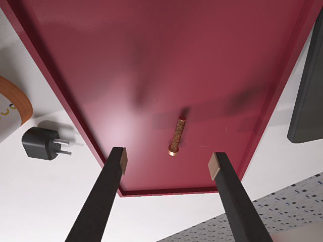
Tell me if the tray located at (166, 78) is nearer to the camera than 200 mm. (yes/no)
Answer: Yes.
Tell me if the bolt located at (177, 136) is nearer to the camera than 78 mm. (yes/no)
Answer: No.
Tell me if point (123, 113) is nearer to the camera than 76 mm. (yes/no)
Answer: No.
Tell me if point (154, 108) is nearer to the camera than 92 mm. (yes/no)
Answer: No.
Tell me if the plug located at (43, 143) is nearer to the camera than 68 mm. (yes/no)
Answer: No.
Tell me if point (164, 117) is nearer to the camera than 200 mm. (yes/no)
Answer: Yes.
